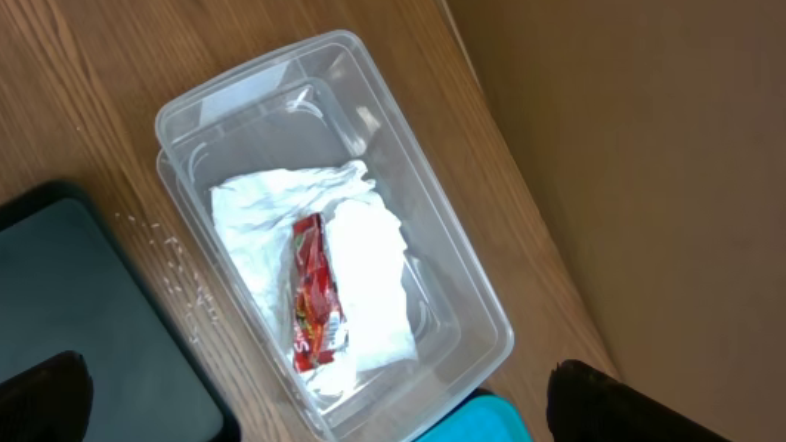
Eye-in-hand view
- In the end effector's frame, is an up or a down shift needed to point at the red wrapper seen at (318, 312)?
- It's down in the gripper's frame.
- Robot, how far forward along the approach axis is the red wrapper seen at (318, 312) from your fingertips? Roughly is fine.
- Around 26 cm forward.
